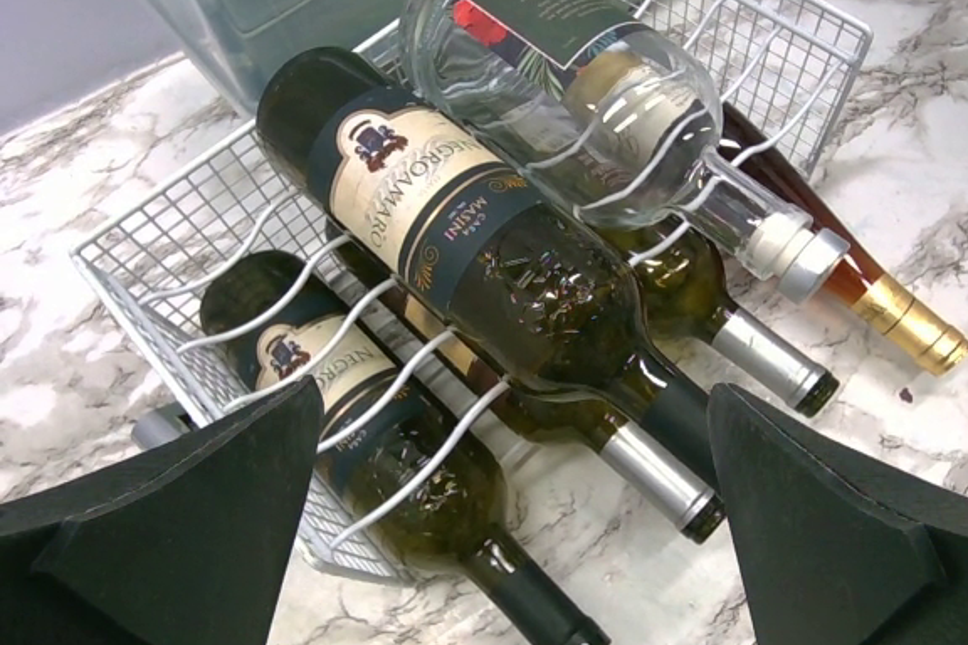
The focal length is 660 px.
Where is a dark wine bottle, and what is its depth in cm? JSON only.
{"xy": [501, 266], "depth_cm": 26.5}
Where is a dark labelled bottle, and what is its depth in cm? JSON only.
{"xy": [446, 529], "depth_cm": 32.3}
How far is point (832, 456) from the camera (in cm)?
9.9
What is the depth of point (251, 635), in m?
0.11
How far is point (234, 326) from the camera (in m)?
0.37
